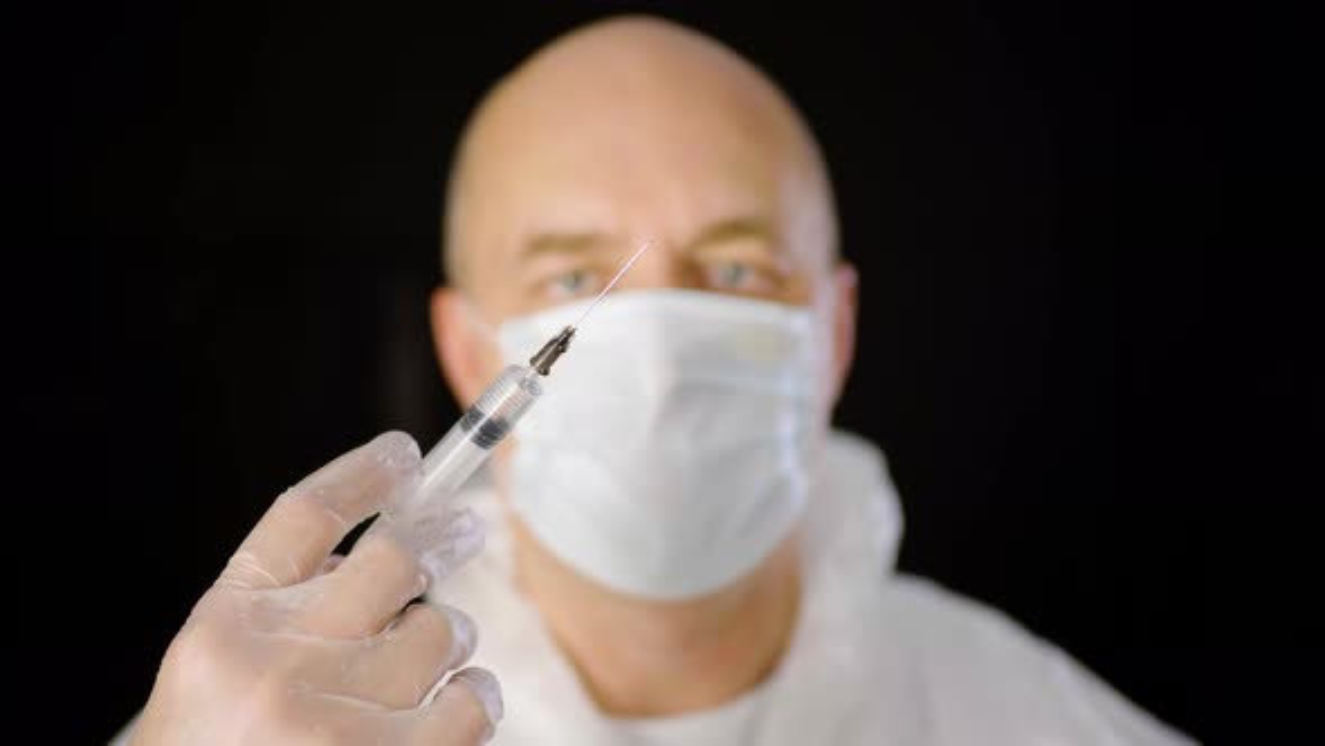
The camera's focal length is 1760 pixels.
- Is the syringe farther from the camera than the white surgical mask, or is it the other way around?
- The white surgical mask
